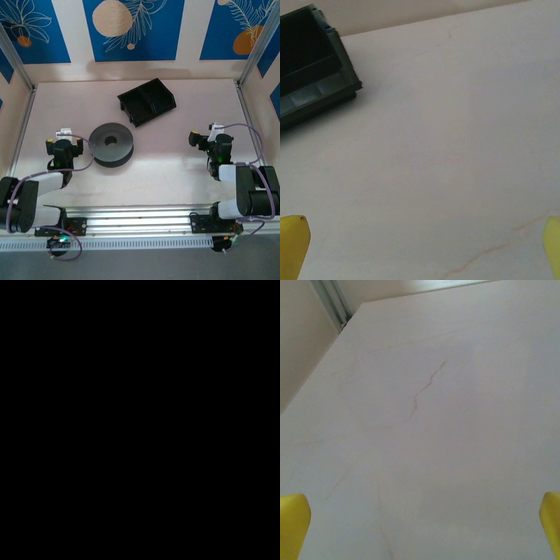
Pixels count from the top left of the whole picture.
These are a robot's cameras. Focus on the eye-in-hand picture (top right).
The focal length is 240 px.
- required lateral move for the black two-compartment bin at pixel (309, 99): Left.
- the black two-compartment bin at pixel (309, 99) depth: 261 mm.
